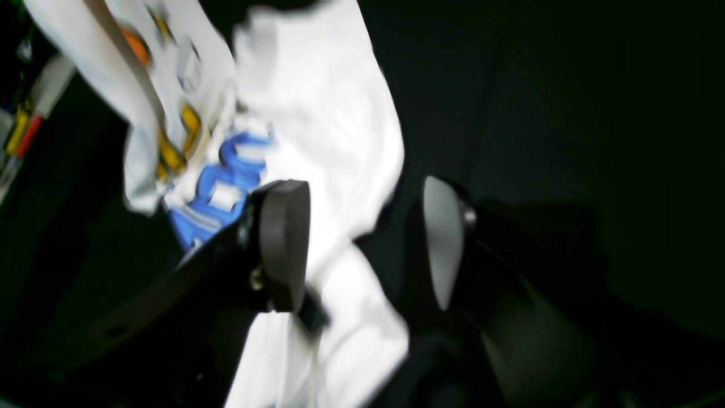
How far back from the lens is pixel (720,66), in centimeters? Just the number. 18.8
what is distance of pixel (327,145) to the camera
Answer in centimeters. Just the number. 25.2
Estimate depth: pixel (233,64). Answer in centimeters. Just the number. 30.5
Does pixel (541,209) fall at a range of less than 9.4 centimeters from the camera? no
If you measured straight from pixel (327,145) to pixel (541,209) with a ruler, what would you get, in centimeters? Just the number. 16.0
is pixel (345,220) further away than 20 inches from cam no
